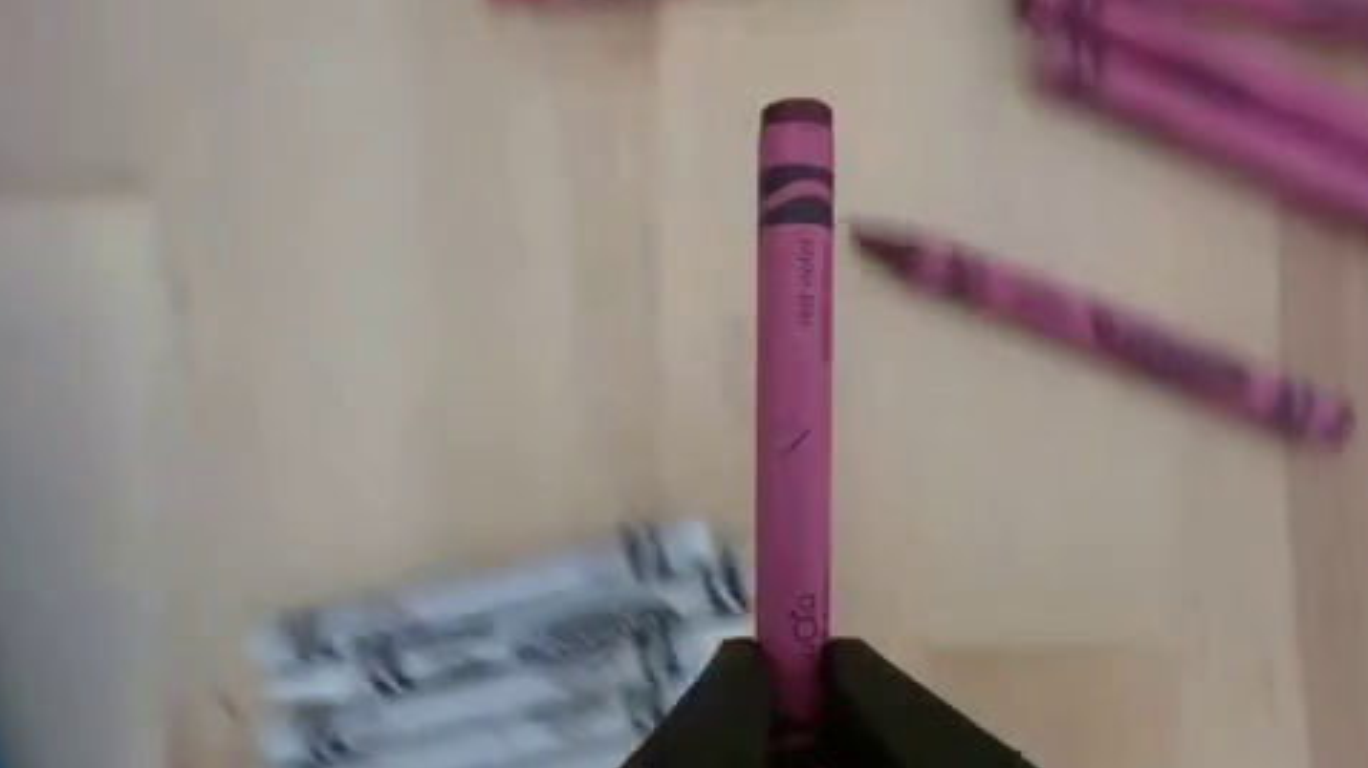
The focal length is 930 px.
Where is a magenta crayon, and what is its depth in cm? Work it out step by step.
Position in the image: (942, 267)
Opposite edges: (852, 230), (1348, 432)
Size in pixels = √((1348 − 852)² + (432 − 230)²) = 536 px
Physical size ≈ 9.5 cm
Distance = focal length × physical size / size in pixels = 930 × 9.5 / 536 = 16.5 cm
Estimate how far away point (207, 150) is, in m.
0.166
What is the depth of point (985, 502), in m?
0.166
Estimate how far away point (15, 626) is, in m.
0.169
